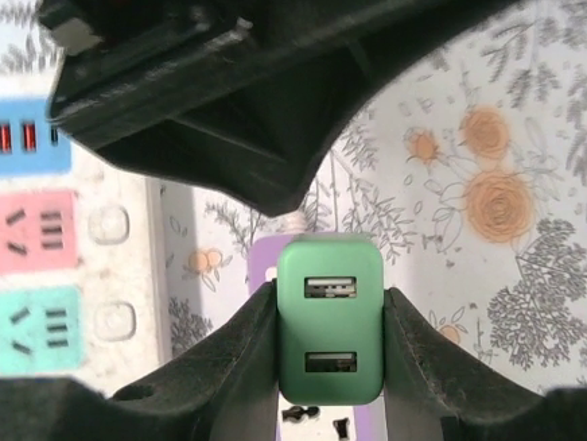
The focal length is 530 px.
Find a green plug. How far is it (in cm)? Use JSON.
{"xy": [329, 273], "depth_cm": 12.6}
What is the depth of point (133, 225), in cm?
23.3
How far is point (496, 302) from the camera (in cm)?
29.0
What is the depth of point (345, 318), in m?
0.126
